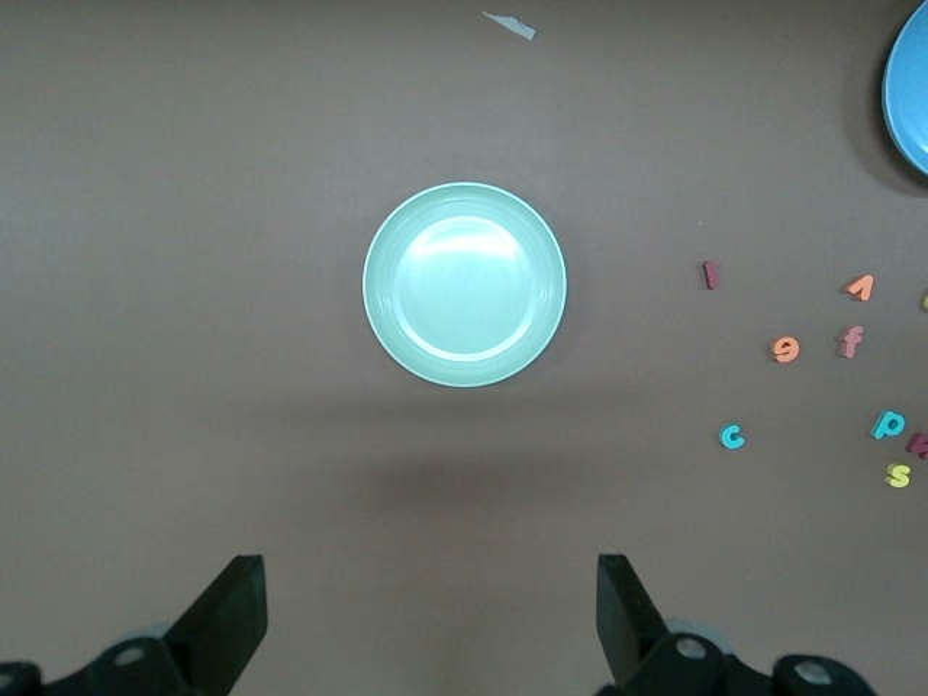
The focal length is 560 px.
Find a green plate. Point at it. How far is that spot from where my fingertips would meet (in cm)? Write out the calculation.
Where the fingertips would meet: pixel (433, 566), depth ≈ 16.4 cm
Green plate: pixel (466, 276), depth ≈ 56.3 cm
Ahead = object depth − fingertip depth = 56.3 − 16.4 = 39.9 cm
Right of the fingertips ≈ 0.8 cm
Down from the fingertips ≈ -14.0 cm
Distance = √(ahead² + right² + down²) = √(39.9² + 0.8² + (-14.0)²) = 42.3 cm
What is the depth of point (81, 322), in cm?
57.4
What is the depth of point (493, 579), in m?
0.612
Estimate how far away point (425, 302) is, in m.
0.566
